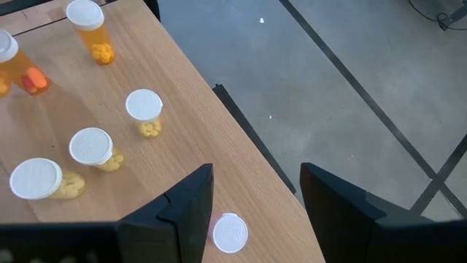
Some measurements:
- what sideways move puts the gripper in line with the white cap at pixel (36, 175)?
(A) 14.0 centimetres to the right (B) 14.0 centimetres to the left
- (B)
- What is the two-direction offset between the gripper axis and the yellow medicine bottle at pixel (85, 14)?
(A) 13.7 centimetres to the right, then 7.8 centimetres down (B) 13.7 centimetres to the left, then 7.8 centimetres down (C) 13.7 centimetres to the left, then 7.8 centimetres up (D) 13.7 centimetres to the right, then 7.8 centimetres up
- (C)
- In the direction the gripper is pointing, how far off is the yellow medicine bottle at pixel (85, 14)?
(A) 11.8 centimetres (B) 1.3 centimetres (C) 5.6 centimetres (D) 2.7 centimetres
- (A)
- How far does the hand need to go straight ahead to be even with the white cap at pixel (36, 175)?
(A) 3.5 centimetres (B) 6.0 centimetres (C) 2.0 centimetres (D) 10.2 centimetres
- (A)
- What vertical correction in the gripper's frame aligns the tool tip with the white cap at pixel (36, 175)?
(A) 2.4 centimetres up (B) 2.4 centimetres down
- (B)
